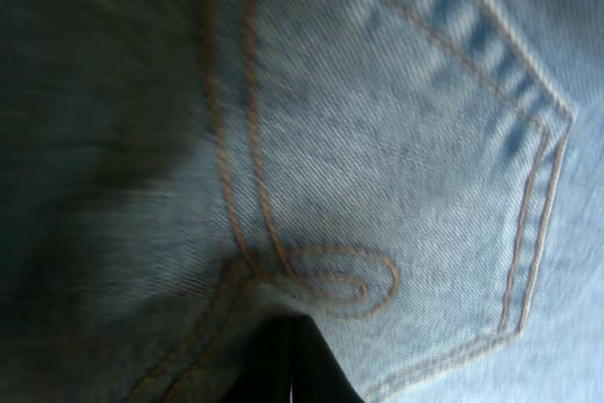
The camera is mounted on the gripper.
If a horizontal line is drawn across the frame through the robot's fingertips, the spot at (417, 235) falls above it.
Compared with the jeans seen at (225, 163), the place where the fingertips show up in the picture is lower.
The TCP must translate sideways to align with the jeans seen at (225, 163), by 1.3 centimetres left.
